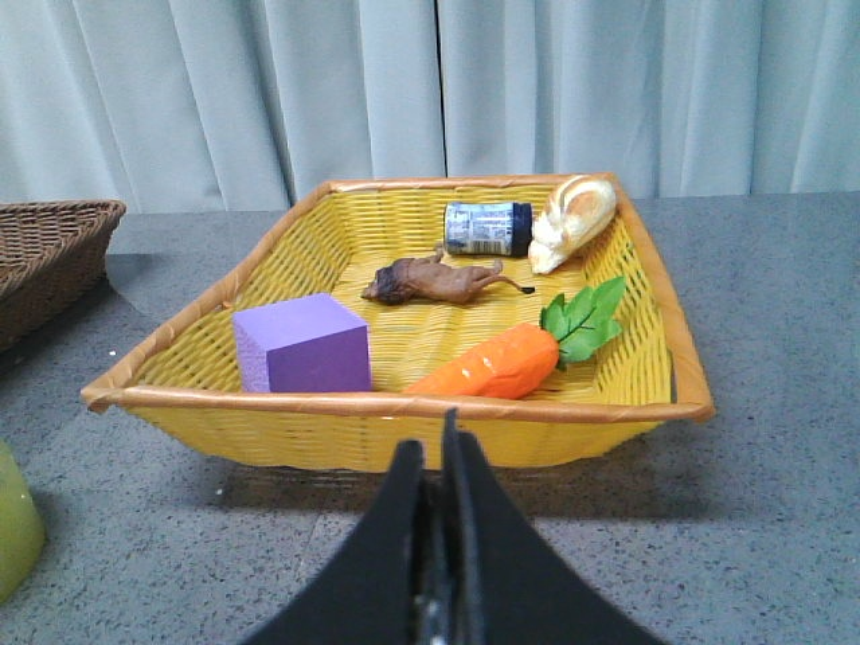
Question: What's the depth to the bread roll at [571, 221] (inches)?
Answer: 19.7 in from the camera.

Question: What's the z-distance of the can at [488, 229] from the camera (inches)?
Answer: Depth: 23.7 in.

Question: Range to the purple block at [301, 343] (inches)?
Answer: I'd estimate 13.2 in.

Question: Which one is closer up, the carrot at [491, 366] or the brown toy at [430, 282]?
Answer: The carrot sits closer.

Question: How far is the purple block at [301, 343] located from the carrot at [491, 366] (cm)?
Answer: It comes to 10.4 cm.

